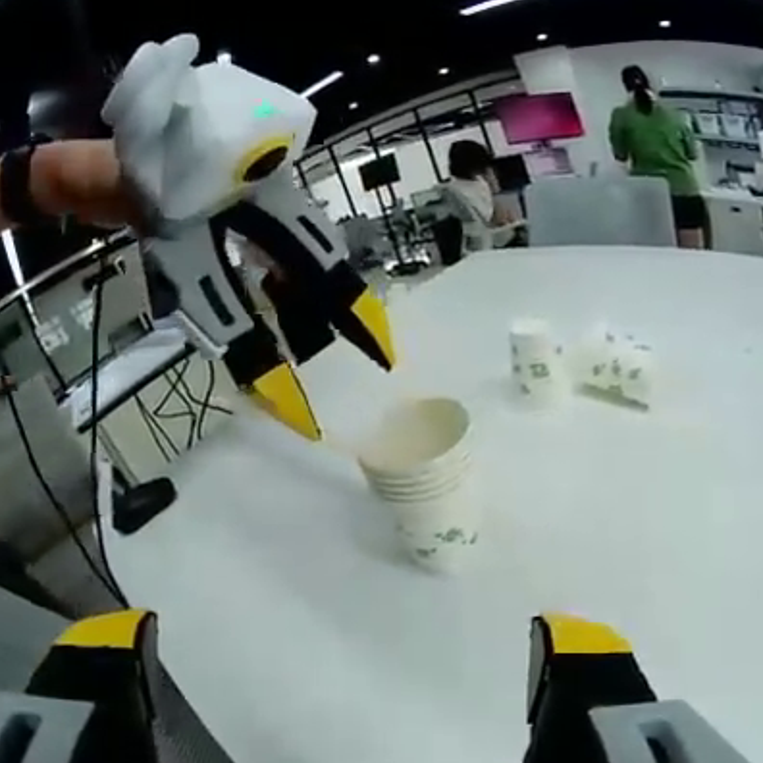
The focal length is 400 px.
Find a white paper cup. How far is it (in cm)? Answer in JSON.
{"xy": [409, 467], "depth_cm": 21.0}
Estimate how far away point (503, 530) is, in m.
0.28
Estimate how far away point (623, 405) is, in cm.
33.3
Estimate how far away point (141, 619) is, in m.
0.09
